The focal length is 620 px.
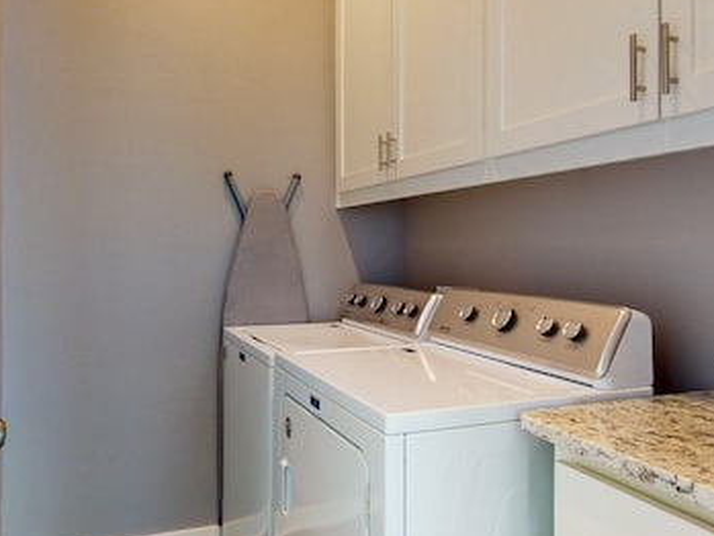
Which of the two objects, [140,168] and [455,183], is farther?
[140,168]

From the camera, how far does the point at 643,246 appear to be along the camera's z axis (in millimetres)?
1613

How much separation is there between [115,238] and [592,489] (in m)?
1.88

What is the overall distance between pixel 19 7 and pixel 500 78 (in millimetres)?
1751

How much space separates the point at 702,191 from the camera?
1449mm

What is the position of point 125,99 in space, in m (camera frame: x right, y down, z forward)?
(-0.89, -0.65, 2.33)

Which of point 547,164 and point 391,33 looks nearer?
point 547,164

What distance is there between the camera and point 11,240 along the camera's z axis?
7.11 ft

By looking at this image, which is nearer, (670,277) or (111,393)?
(670,277)

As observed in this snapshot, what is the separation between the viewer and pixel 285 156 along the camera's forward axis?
2.56m

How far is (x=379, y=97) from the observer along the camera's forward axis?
2.17 m

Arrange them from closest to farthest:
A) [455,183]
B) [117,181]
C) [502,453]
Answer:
[502,453], [455,183], [117,181]

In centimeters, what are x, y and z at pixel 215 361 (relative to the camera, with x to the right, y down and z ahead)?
(-57, 37, 249)

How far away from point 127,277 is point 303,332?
0.72 metres

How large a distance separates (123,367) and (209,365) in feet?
1.07

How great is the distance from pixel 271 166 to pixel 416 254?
72 cm

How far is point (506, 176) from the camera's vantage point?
1.58 metres

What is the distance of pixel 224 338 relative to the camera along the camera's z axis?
7.84ft

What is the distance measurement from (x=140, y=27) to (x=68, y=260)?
0.93m

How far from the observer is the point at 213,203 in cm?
246

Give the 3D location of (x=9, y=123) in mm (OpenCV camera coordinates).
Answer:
(-1254, -520, 2160)

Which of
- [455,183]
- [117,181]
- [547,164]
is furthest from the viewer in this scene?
[117,181]

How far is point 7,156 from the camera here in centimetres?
216
